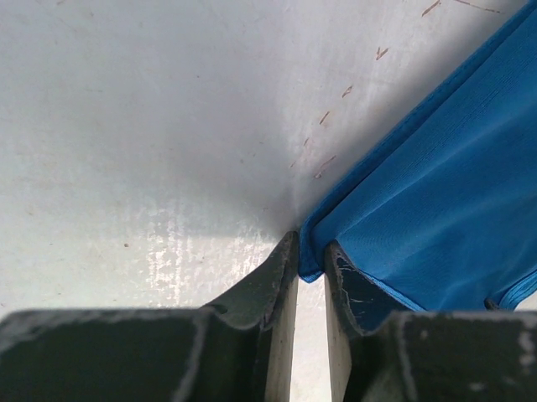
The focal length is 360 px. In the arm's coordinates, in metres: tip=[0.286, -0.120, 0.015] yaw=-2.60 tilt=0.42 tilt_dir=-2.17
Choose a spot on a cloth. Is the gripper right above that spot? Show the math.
Cloth: at (519, 165)
Spot straight below the gripper: (308, 238)
Offset right in the image ≈ 0.111 m
Offset up in the image ≈ 0.009 m
Image right, in the arm's axes = (cos(yaw), sin(yaw)) = (cos(-2.60), sin(-2.60)) = (-0.857, -0.516)
Image up, in the arm's axes = (-sin(yaw), cos(yaw)) = (0.516, -0.857)
Move = offset right × image right + offset up × image up = 0.111 × (-0.857, -0.516) + 0.009 × (0.516, -0.857) = (-0.090, -0.065) m
Goal = tip + move = (0.286, -0.120) + (-0.090, -0.065) = (0.196, -0.185) m
Length of the move = √((-0.090)² + (-0.065)²) = 0.111 m
Lined up (within 0.02 m)? 0.111 ≥ 0.02, so no
